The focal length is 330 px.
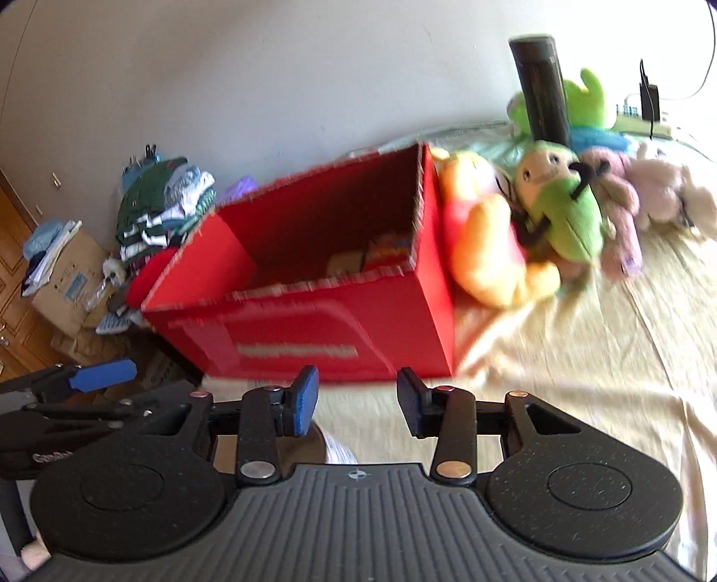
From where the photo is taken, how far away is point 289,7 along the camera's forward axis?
49.5 centimetres

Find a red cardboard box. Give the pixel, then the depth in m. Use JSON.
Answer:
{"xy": [313, 323], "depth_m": 0.240}

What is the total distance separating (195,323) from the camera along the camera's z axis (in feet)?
0.91

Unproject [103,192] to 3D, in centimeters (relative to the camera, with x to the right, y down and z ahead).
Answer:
(-108.2, -41.9, 106.6)

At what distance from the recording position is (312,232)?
0.42m

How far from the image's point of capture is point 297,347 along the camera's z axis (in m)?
0.27

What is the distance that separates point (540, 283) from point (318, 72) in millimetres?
626

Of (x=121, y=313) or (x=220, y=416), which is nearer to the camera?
(x=220, y=416)

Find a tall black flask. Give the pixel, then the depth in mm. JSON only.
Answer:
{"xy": [542, 90], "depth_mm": 311}

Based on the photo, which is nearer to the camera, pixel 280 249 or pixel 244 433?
pixel 244 433

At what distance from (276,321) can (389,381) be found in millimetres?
112

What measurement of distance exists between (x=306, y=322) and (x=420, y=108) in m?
0.58

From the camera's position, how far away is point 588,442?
0.06 m

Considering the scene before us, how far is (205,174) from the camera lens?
789 millimetres

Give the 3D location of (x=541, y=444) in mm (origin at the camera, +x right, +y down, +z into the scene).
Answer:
(39, 33, 59)

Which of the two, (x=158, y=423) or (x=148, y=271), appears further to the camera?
(x=148, y=271)

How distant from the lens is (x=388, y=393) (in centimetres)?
27.5

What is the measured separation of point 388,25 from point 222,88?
434mm

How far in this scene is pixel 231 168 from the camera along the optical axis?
85.9 centimetres
